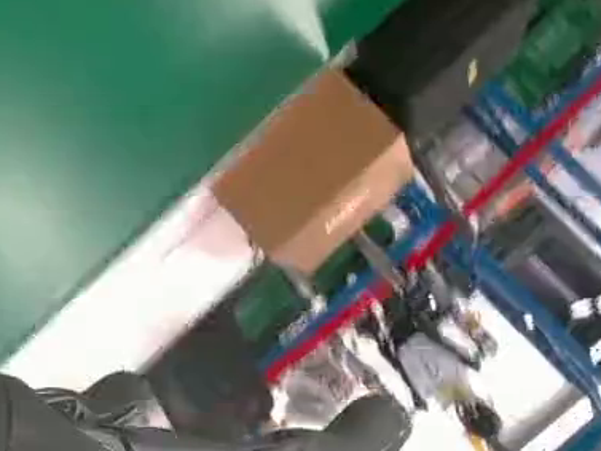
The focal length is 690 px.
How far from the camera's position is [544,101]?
109.04 inches

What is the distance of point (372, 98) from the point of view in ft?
2.783

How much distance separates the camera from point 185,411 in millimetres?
1832

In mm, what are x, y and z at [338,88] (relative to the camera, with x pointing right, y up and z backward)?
(42, 159, -816)

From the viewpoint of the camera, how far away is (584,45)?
9.181ft

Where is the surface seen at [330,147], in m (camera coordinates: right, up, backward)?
(0.033, 0.090, -0.814)

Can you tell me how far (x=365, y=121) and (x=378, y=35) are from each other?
0.328ft

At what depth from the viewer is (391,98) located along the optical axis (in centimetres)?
82.6

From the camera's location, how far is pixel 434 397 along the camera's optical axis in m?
3.463

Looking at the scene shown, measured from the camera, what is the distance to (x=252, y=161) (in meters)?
0.823

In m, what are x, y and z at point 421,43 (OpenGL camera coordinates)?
(0.134, 0.205, -0.805)

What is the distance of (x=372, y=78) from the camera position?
822mm

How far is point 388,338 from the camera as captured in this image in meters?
3.625
